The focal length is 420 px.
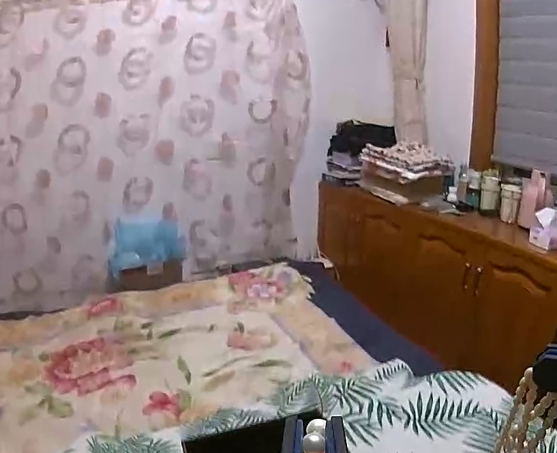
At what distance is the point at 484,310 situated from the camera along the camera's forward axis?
4.539ft

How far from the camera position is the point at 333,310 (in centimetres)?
131.4

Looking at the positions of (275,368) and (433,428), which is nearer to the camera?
(433,428)

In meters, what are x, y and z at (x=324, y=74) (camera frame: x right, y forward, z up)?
(0.238, 2.239, 0.859)

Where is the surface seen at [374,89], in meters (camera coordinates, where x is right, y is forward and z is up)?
(0.544, 2.374, 0.835)

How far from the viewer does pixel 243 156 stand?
7.064ft

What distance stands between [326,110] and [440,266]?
3.748 feet

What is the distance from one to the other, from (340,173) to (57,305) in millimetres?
1631

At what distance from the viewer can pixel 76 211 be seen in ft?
6.127

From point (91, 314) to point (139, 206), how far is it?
84.7 cm

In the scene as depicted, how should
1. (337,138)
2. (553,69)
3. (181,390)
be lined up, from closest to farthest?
(181,390)
(553,69)
(337,138)

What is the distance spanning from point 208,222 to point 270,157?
0.464m

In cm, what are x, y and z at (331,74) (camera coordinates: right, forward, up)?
(27.7, 225.3, 86.7)

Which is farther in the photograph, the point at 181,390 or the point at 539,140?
the point at 539,140

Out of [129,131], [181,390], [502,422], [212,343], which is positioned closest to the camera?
[502,422]

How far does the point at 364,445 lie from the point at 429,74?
2133 mm

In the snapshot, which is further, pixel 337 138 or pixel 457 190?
pixel 337 138

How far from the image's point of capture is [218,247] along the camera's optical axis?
7.203 ft

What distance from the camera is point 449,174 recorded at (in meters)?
1.863

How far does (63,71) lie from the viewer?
1700 mm

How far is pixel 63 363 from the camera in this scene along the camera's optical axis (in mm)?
1004

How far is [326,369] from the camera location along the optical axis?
98.6 centimetres

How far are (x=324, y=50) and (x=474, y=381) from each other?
210.2 centimetres
